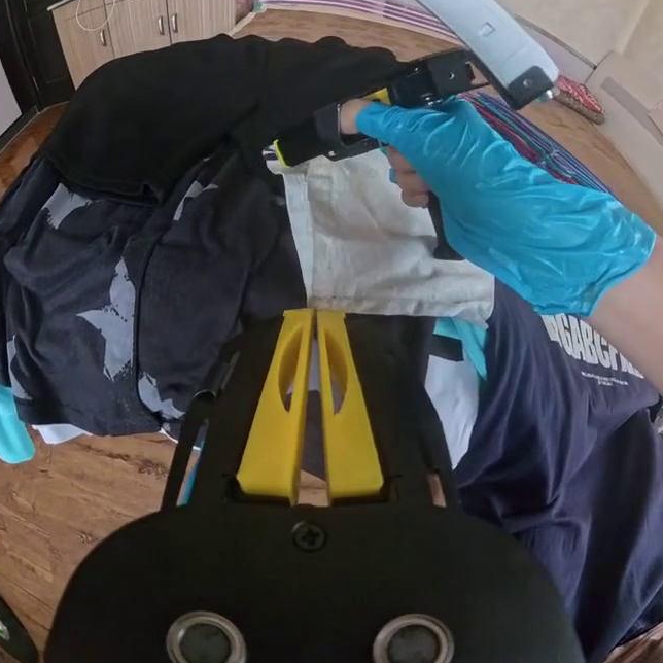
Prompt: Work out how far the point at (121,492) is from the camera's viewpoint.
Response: 636 mm

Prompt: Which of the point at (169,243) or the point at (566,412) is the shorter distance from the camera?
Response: The point at (169,243)

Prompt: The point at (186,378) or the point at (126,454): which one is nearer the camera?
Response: The point at (186,378)

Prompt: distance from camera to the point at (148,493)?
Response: 655 mm

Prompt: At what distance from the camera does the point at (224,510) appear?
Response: 52 mm

